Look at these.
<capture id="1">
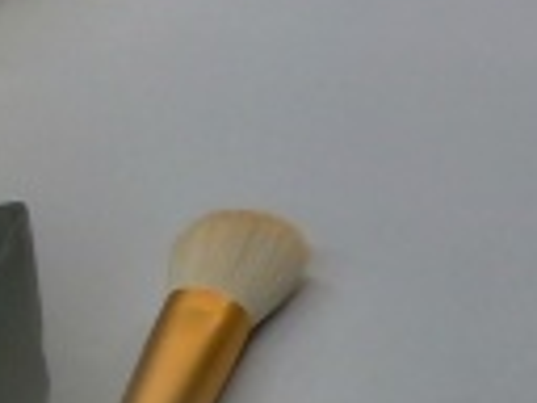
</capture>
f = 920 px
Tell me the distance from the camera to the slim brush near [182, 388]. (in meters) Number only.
0.21

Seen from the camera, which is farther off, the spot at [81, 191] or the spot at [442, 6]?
spot at [442, 6]

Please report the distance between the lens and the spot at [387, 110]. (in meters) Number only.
0.32

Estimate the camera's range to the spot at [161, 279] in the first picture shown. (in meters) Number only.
0.27

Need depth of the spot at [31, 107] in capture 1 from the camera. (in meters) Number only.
0.37

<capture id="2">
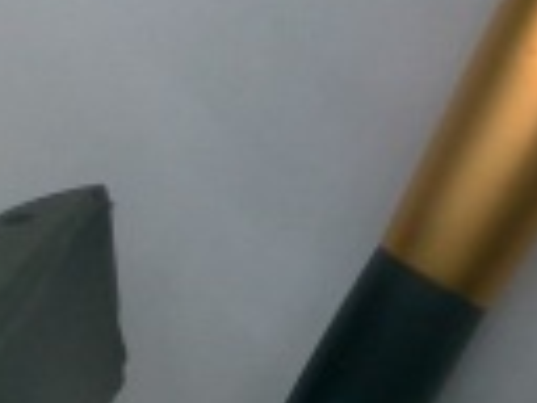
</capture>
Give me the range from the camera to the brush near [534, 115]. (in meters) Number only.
0.11

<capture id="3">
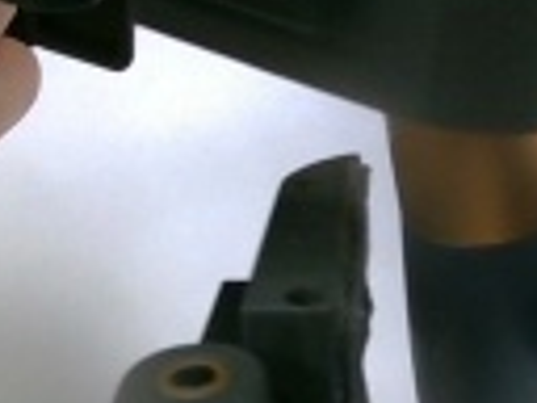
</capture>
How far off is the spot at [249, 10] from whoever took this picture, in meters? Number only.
0.06

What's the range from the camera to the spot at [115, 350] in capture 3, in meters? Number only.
0.29

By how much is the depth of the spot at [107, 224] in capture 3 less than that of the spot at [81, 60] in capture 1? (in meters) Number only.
0.05

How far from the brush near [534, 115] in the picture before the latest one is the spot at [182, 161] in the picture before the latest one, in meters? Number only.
0.05

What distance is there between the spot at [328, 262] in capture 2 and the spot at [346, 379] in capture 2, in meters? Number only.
0.02

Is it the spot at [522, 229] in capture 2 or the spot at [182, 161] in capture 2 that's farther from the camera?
spot at [182, 161] in capture 2

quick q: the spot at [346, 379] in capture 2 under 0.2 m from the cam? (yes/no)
Yes

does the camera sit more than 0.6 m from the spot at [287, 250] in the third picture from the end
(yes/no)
No

